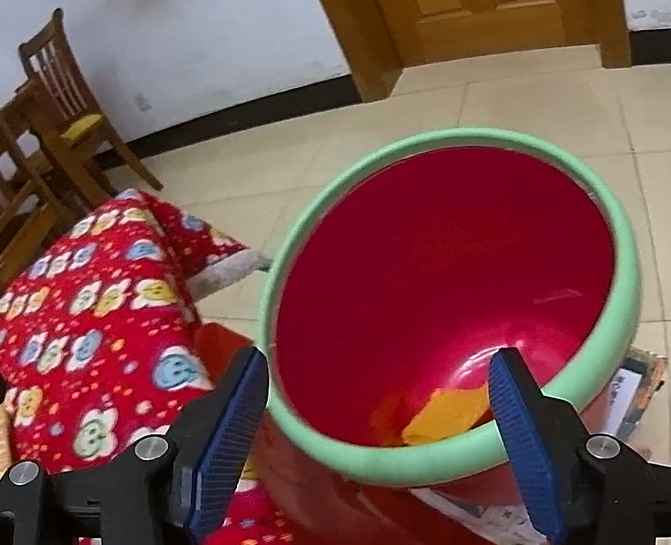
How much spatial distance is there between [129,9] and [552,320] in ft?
6.642

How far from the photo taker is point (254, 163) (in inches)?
67.60

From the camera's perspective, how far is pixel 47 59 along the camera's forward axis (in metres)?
1.575

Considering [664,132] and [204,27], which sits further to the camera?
[204,27]

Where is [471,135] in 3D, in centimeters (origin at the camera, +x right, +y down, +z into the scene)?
(9.6, -9.7, 31.2)

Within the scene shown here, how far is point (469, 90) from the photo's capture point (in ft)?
4.727

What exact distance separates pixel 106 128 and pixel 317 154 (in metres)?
0.902

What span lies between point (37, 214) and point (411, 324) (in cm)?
130.7

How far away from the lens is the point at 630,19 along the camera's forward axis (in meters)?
1.065

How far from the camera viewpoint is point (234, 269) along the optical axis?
2.016 feet

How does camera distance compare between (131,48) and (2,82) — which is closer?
(131,48)

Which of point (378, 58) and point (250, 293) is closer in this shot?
point (250, 293)

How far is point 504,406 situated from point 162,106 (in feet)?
7.509

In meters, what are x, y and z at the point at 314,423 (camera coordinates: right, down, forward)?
(-0.015, 0.100, 0.299)

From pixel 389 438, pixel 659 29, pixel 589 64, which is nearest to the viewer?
pixel 389 438

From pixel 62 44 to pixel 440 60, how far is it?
1520 millimetres

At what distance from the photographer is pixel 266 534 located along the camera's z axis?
169mm

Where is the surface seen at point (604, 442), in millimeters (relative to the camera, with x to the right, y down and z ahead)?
(48, 32, 71)

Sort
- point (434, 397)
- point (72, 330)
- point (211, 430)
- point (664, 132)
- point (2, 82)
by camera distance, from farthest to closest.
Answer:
point (2, 82)
point (664, 132)
point (434, 397)
point (72, 330)
point (211, 430)

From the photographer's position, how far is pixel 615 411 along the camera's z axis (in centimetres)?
37.1

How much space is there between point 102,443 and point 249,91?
5.956 ft

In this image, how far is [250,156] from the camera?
177.4cm

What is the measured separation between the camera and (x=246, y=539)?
0.166m
